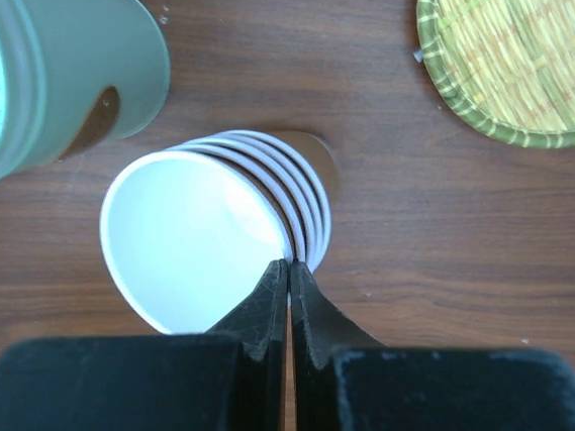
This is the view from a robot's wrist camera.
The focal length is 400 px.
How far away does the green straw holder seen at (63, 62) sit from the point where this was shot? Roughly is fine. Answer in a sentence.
The z-distance from the camera to the green straw holder seen at (63, 62) is 0.16 m.

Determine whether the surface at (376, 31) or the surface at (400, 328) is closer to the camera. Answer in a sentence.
Between the surface at (376, 31) and the surface at (400, 328), the one more in the foreground is the surface at (376, 31).

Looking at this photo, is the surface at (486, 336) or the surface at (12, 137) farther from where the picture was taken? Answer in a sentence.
When the surface at (486, 336) and the surface at (12, 137) are compared by camera distance, the farther is the surface at (486, 336).

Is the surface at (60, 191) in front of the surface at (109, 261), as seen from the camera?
no

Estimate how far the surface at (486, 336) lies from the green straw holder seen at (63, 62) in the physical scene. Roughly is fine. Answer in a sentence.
The green straw holder seen at (63, 62) and the surface at (486, 336) are 0.35 m apart.

